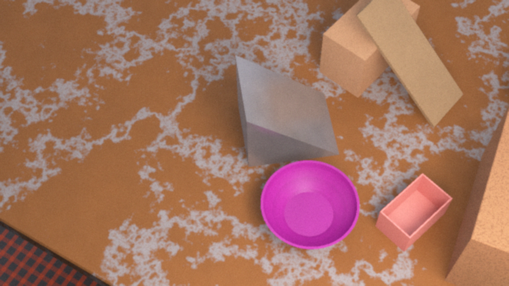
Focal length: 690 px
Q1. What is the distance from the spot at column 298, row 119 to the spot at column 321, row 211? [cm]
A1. 11.1

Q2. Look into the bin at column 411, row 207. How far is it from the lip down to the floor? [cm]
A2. 3.6

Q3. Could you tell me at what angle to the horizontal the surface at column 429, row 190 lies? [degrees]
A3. 90

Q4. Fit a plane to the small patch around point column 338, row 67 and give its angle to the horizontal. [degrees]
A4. 90

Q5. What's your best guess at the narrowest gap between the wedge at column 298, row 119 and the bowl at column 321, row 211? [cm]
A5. 1.9

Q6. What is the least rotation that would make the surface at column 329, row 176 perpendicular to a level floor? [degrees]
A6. 39

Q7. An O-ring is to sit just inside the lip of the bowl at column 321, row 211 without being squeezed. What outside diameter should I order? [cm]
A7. 10.3

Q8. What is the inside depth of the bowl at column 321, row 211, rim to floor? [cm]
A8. 2.7

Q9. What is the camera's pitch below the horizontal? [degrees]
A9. 59

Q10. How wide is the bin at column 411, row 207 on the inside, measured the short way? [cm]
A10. 3.9

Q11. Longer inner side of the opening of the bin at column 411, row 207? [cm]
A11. 6.7

